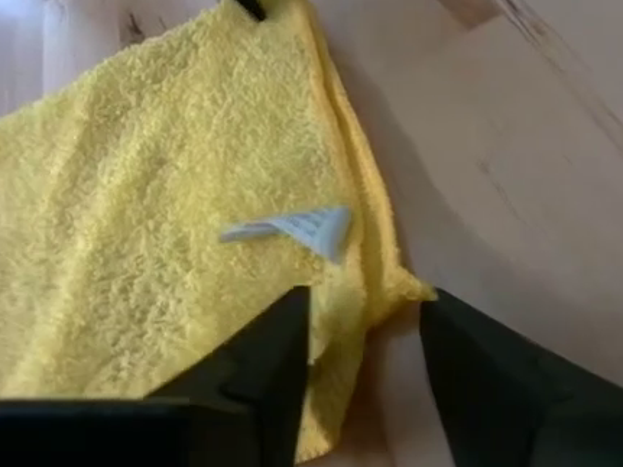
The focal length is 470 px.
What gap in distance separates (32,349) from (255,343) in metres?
0.101

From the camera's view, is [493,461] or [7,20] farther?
[7,20]

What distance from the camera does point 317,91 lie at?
0.137 metres

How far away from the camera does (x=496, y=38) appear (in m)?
0.131

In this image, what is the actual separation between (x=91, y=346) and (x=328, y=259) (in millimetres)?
73

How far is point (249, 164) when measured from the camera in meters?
0.137

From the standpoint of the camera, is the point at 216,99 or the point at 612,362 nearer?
the point at 612,362

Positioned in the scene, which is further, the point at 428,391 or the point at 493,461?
the point at 428,391

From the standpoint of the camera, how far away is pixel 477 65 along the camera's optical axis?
0.427 ft

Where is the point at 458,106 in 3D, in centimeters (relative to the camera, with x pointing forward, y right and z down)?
(12.7, 4.1, -3.5)

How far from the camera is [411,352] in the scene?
107 millimetres

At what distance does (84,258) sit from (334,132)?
0.086 meters

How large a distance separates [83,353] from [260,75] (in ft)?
0.320

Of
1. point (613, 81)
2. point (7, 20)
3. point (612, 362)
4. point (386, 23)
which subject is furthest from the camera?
point (7, 20)

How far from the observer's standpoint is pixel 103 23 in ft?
0.701

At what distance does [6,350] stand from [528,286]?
0.151 metres

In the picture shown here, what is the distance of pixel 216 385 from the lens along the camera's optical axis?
0.062 meters

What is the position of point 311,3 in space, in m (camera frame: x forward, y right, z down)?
(0.165, 0.000, -0.082)

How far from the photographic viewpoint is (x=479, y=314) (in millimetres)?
87

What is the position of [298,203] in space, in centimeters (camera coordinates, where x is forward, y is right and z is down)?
(12.6, -0.3, -0.8)

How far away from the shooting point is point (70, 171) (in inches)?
6.61

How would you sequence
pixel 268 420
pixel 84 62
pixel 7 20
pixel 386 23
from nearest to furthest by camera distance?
pixel 268 420
pixel 386 23
pixel 84 62
pixel 7 20

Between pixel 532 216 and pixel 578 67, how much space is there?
44 millimetres
